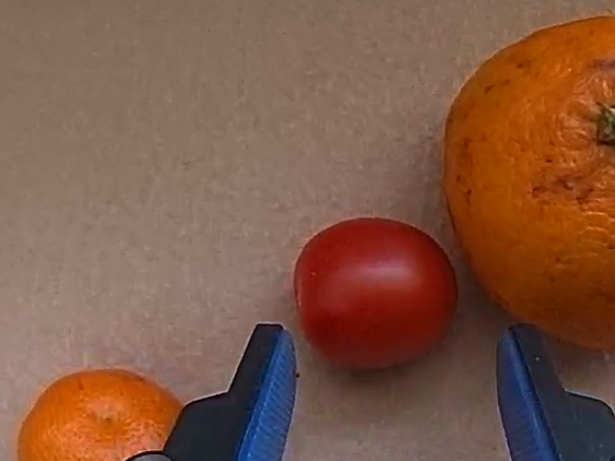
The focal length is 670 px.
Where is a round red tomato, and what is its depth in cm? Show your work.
Location: (374, 291)
Opposite edges: (293, 294), (458, 294)
Span in the image = 458 - 293 = 165 px
True span: about 3.2 cm
Distance = focal length * true span / span in the image = 670 * 3.2 / 165 = 13.0 cm
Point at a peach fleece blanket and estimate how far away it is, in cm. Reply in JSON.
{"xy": [83, 101], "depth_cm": 15.3}
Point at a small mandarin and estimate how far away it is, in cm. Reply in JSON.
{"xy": [93, 427], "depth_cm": 10.4}
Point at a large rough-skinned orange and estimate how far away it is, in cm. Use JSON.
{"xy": [610, 182], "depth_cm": 11.2}
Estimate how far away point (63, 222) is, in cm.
14.2
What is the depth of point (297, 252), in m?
0.147
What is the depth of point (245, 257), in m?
0.145
